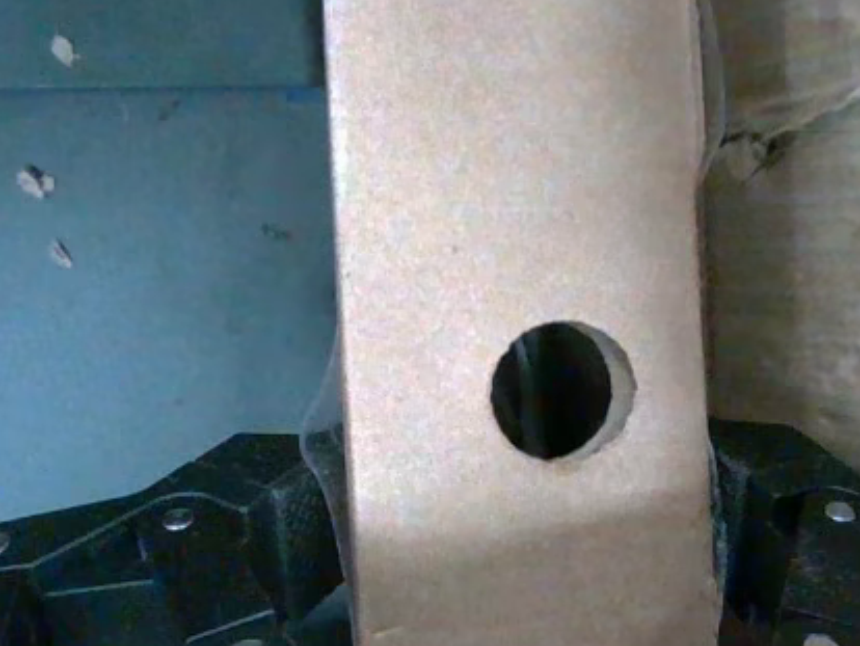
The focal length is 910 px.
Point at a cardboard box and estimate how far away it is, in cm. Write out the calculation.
Location: (514, 229)
Edges: (341, 330), (698, 316)
Size in pixels = √((698 - 341)² + (330 - 316)²) = 357 px
True size ≈ 4.9 cm
Distance from the camera = focal length × true size / size in pixels = 910 × 4.9 / 357 = 12.5 cm
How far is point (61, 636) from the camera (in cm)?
10.5
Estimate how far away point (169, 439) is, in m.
0.274
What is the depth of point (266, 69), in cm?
23.9
